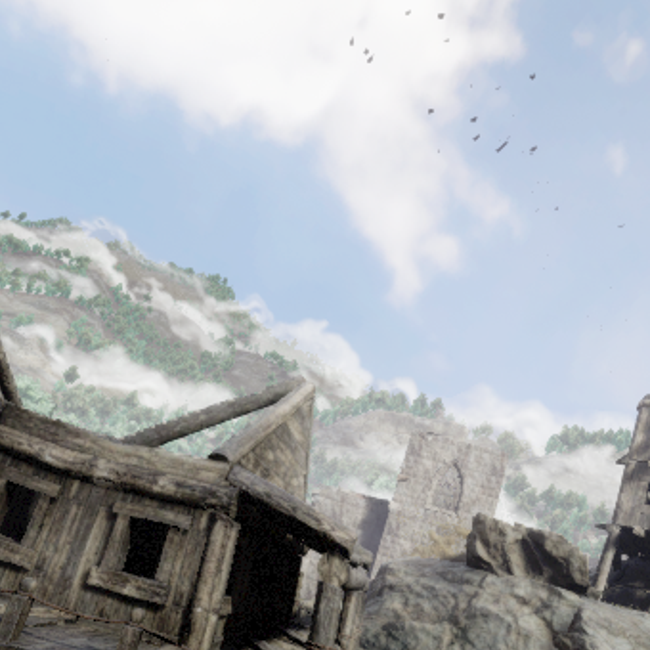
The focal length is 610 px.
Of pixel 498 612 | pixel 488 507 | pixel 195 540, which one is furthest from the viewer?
pixel 488 507

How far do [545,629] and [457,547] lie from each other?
16.9m

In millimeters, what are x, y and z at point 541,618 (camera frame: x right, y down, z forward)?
(6577, 8935, 16790)

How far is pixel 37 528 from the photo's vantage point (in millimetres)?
10187

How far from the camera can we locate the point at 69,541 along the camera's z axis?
10.1m

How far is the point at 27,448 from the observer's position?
10844mm

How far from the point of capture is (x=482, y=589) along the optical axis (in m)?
18.8

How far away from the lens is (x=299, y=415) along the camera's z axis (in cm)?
1471

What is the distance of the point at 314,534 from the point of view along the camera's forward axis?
382 inches

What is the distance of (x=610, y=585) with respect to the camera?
2147 centimetres

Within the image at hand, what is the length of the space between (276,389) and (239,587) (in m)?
4.98

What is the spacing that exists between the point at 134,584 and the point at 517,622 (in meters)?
12.6

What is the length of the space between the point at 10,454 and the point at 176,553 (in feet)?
11.8

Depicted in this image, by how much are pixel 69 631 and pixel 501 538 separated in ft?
50.1

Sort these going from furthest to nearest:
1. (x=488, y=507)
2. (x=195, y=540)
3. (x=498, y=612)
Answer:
(x=488, y=507)
(x=498, y=612)
(x=195, y=540)

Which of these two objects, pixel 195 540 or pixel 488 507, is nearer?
pixel 195 540

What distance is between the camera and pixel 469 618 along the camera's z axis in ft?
58.8

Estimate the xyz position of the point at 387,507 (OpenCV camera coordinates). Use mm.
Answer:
(3842, 11438, 36020)

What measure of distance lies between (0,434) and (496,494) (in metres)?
28.7

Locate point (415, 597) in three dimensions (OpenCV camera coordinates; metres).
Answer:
(3.22, 9.76, 20.16)

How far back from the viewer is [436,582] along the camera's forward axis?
67.1 feet
